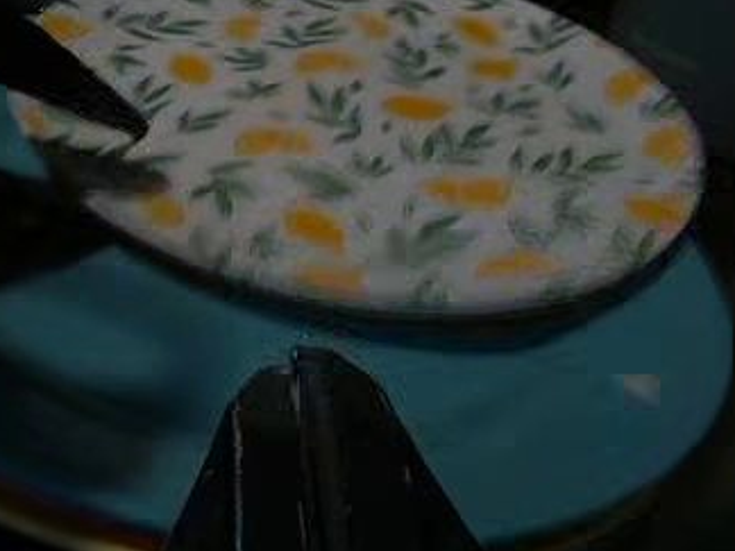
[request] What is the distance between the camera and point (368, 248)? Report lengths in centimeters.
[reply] 20.2
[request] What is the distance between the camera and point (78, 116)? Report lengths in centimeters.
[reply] 22.3
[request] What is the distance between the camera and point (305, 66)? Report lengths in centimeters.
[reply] 28.3
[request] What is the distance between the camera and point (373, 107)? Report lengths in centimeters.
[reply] 27.1
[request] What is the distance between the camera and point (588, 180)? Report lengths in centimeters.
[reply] 24.9
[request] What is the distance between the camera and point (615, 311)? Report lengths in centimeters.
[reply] 20.6
